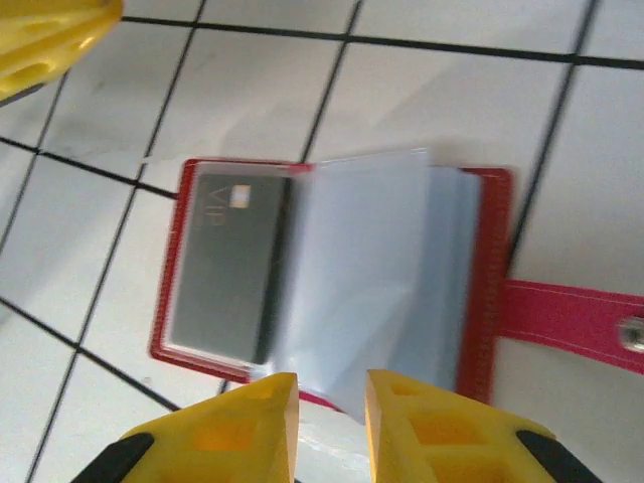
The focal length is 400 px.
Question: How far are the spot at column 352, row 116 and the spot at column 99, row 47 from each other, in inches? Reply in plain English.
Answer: Measured point to point, the spot at column 352, row 116 and the spot at column 99, row 47 are 7.6 in apart.

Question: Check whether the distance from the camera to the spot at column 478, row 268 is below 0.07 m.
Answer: No.

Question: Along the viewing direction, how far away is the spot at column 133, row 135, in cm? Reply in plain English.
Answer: The spot at column 133, row 135 is at a depth of 23.7 cm.

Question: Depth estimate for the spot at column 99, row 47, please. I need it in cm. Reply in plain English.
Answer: The spot at column 99, row 47 lies at roughly 26.2 cm from the camera.

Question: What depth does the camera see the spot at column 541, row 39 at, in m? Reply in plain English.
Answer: The z-distance from the camera to the spot at column 541, row 39 is 0.159 m.

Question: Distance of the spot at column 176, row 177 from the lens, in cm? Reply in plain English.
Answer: The camera sees the spot at column 176, row 177 at a depth of 21.9 cm.

